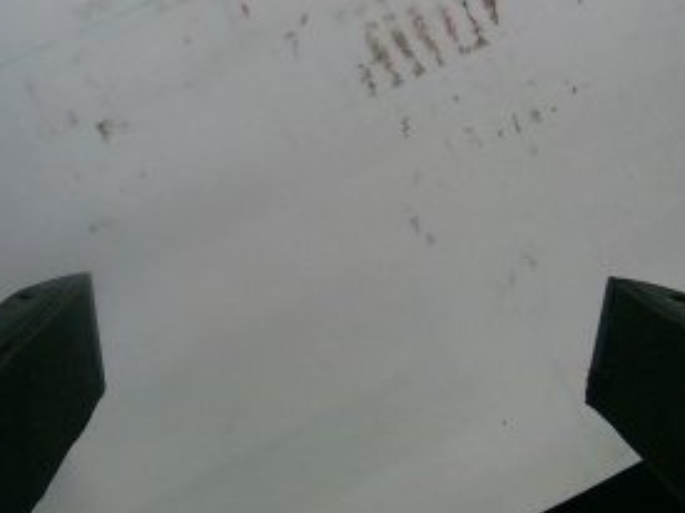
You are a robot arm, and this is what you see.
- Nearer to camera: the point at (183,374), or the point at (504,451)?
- the point at (183,374)
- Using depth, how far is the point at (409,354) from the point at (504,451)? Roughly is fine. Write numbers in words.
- seven centimetres
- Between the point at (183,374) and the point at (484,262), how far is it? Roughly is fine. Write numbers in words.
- fifteen centimetres
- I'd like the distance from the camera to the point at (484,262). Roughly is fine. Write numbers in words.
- twenty-six centimetres
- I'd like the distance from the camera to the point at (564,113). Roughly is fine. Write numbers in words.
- twenty-six centimetres
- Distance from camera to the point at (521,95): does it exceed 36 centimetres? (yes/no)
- no
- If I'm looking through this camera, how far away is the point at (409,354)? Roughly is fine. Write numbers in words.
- twenty-six centimetres
